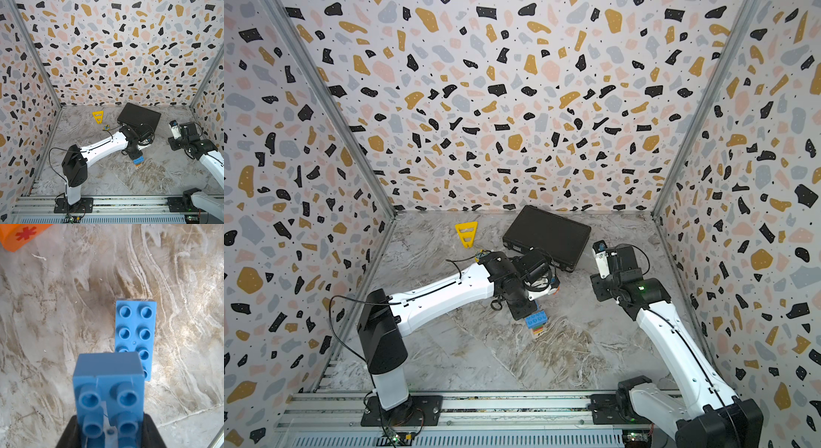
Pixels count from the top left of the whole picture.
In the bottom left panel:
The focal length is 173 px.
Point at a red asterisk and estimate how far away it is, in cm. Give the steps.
Pixel: (25, 233)
Endpoints: (16, 234), (36, 232)
Span in pixels = sqrt((36 - 16)^2 + (234 - 232)^2) = 20 px
Actual span: about 2.1 cm
Distance from the camera = focal length * actual span / span in pixels = 173 * 2.1 / 20 = 18.2 cm
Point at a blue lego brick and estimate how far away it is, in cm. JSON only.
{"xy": [109, 379], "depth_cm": 7.6}
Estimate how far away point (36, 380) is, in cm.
24.3
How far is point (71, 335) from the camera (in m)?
0.224
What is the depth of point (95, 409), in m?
0.079
